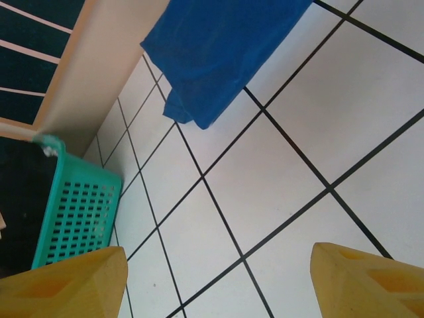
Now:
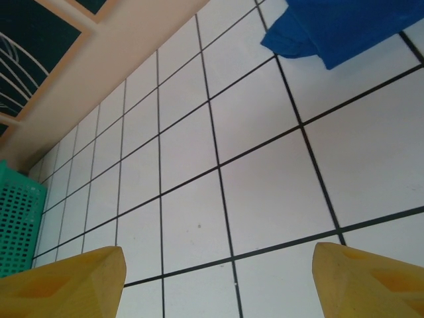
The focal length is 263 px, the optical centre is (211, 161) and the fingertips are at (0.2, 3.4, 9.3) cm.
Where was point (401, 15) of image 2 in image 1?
[233, 81]
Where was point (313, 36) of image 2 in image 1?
[186, 109]
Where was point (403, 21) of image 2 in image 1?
[236, 84]
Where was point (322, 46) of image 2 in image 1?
[194, 114]
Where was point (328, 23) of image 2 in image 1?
[194, 95]
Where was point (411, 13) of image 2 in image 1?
[239, 78]
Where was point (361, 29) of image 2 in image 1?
[214, 95]
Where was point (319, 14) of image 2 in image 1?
[188, 89]
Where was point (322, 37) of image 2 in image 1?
[193, 107]
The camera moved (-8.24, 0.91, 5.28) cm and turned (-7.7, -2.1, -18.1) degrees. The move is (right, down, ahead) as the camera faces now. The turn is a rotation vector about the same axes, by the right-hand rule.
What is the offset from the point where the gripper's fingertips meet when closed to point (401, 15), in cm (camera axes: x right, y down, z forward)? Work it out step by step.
In image 1: (233, 81)
Lens distortion: small
With the camera's turn undone = (233, 81) rotated by (7.7, 2.1, 18.1) degrees = (275, 54)
Shift in x = 275 − 401 = -126 px
Pixels from centre = 275 − 211 = 64 px
Depth = (focal length × move right − pixels from centre × move ahead) / shift = (263 × (-8.24) − 64 × 5.28) / (-126) = (-2167.12 − 337.92) / (-126) = -2505.04 / (-126) = 19.9 cm
Right of the camera ≈ 14.5 cm
Down from the camera ≈ -11.2 cm
From the fingertips = (right, down, depth) − fingertips = (14.5, -11.2, 19.9) − (0.2, 3.4, 9.3) = (14.3, -14.6, 10.6) cm
Between the fingers? no
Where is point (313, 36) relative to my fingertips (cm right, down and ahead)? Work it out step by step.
In image 1: (186, 109)
Lens distortion: small
With the camera's turn undone = (186, 109) rotated by (7.7, 2.1, 18.1) degrees = (218, 68)
Shift in x = 218 − 313 = -95 px
Pixels from centre = 218 − 211 = 7 px
Depth = (focal length × move right − pixels from centre × move ahead) / shift = (263 × (-8.24) − 7 × 5.28) / (-95) = (-2167.12 − 36.96) / (-95) = -2204.08 / (-95) = 23.2 cm
Right of the camera = (x − centre x) × depth / focal length = (313 − 211) × 23.2 / 263 = 9.0 cm
Down from the camera = (y − centre y) × depth / focal length = (36 − 161) × 23.2 / 263 = -11.0 cm
From the fingertips = (right, down, depth) − fingertips = (9.0, -11.0, 23.2) − (0.2, 3.4, 9.3) = (8.8, -14.4, 13.9) cm
Between the fingers? no
